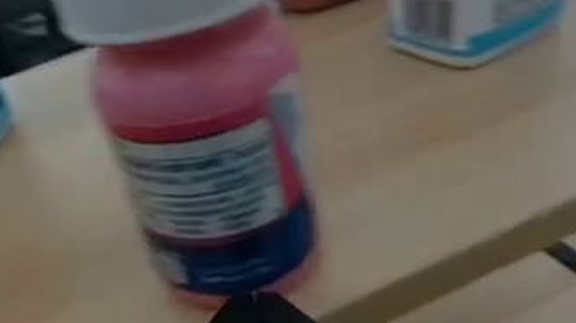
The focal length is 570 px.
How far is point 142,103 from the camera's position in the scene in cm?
9.1

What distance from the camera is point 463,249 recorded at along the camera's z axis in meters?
0.124

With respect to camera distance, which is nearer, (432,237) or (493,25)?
(432,237)

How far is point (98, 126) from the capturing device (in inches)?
7.74

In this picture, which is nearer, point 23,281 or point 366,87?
point 23,281

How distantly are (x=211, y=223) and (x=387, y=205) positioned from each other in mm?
51

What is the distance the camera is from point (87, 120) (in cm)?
20.2

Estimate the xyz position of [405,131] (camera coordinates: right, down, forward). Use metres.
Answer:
(0.031, -0.008, 0.164)

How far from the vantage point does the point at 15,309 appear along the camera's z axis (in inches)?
4.91

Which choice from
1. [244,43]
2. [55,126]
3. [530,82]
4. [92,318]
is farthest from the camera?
[55,126]

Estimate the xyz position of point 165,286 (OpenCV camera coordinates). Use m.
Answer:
(-0.028, 0.028, 0.126)

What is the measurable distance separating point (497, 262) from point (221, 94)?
7.4 centimetres

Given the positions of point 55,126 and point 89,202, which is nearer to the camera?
point 89,202

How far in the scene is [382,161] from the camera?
0.153 meters

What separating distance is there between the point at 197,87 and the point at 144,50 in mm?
10

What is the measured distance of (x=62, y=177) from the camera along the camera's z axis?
0.172 meters

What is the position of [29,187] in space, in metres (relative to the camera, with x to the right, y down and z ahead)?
(-0.081, 0.008, 0.170)

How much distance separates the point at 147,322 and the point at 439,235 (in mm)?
65

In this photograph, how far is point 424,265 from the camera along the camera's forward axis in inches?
4.76

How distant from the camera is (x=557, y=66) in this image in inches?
7.09

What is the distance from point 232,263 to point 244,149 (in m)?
0.024

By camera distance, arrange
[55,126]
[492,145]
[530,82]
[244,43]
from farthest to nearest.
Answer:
[55,126]
[530,82]
[492,145]
[244,43]

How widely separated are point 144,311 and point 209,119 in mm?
51
